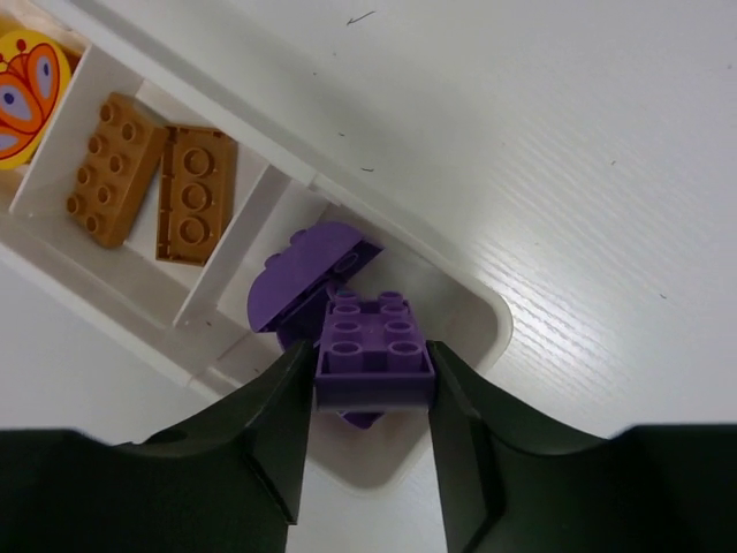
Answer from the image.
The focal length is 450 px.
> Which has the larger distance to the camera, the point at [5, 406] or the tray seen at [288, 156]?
the point at [5, 406]
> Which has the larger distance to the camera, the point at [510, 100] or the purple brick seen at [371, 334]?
the point at [510, 100]
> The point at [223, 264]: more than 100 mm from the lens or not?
yes
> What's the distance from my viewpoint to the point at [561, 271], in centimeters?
~21.4 cm
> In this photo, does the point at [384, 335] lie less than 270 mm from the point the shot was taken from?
yes
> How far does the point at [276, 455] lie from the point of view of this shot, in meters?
~0.083 m
